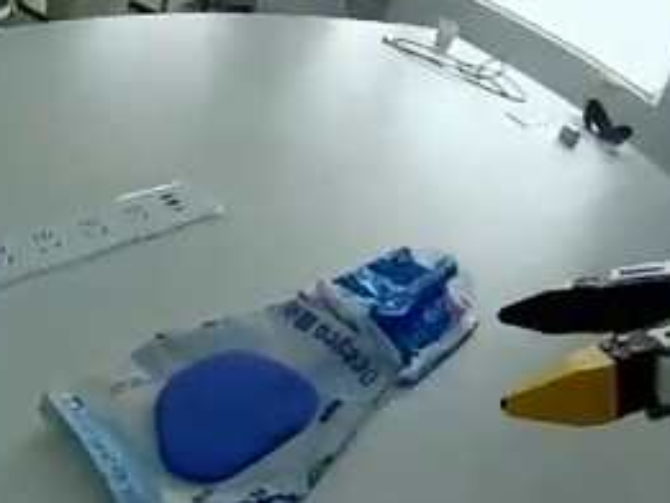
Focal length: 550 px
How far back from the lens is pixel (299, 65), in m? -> 0.921 meters
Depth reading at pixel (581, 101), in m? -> 2.089 meters
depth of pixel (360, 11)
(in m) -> 2.383 meters
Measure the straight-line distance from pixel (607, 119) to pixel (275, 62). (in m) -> 1.089 meters
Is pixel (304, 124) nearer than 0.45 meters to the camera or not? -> nope
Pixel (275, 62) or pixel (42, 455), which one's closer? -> pixel (42, 455)
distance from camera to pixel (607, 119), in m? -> 1.457 meters
